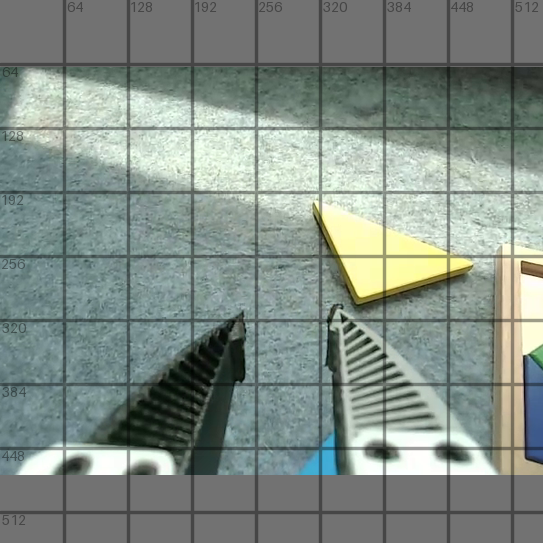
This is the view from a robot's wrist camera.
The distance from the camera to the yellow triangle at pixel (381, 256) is 22.4 cm.
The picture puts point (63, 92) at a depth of 30.8 cm.
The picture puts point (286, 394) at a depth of 19.7 cm.
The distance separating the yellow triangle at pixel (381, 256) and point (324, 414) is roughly 8.8 cm.
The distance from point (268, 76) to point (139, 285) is 19.7 cm.
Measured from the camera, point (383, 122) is 29.1 cm away.
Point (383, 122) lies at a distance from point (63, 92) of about 23.9 cm.
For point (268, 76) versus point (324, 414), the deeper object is point (268, 76).
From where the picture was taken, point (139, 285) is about 22.6 cm away.
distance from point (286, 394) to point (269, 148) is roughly 16.5 cm
